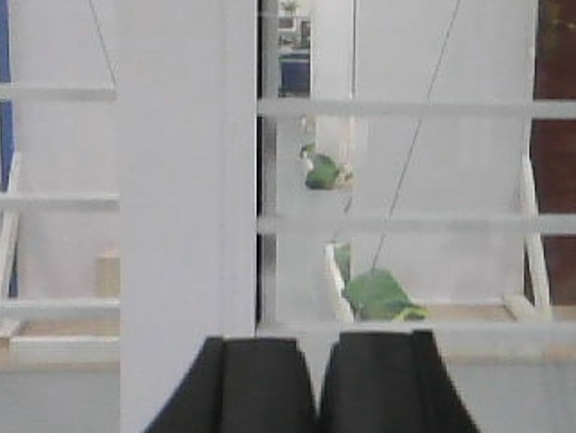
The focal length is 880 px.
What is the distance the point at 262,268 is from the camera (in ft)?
1.797

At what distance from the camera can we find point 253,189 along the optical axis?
52.0cm

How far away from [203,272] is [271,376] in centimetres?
41.9

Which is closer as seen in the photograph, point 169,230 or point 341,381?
point 341,381

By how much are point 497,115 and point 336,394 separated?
17.94 inches

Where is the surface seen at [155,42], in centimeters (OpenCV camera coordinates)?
(-7.8, -10.3, 52.1)

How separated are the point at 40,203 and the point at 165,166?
88 mm

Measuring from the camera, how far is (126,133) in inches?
20.70

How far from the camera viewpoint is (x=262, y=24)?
53.5 cm

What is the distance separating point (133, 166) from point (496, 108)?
21.8cm

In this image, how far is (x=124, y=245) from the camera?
0.499 meters

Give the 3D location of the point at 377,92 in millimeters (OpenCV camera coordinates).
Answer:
(56, -77, 545)

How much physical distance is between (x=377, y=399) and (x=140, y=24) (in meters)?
0.449

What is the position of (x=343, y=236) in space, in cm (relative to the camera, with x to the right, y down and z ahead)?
(3.6, 1.3, 56.6)

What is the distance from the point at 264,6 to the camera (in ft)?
1.748

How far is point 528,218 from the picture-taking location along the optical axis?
0.538m

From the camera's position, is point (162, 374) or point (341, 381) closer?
point (341, 381)

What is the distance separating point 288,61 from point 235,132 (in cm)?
5.5

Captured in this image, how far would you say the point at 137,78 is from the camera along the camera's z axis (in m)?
0.520

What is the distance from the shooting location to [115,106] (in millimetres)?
530
